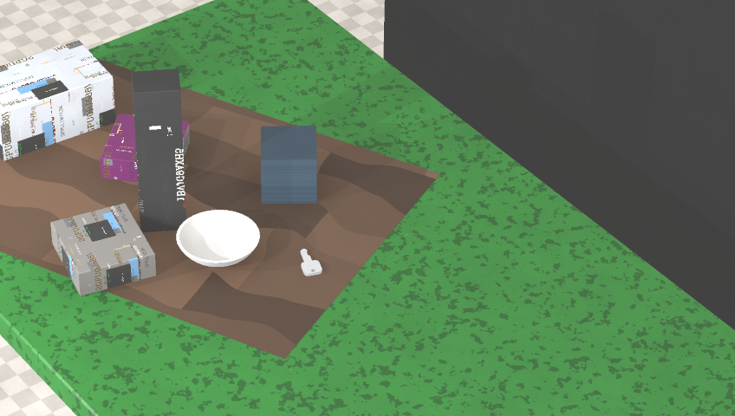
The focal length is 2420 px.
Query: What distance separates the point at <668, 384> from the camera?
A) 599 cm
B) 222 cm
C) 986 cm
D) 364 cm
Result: B)
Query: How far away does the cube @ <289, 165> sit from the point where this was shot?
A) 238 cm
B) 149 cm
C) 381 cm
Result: A)
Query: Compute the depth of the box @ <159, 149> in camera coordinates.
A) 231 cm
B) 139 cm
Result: A)
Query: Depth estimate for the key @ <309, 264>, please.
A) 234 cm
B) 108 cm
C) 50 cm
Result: A)
